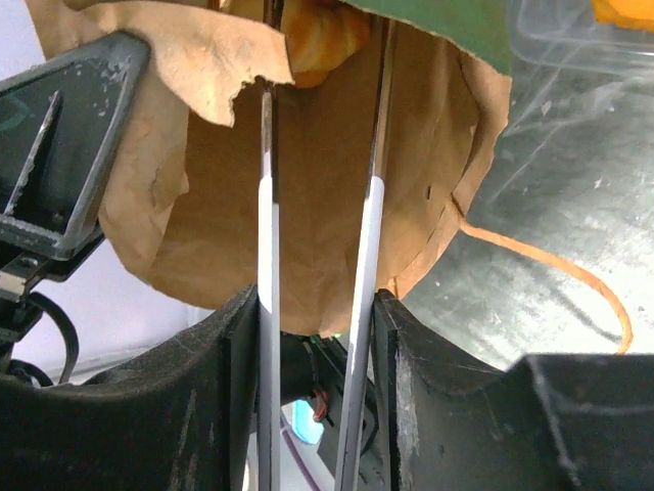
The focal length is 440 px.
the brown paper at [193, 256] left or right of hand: left
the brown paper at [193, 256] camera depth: 23.2cm
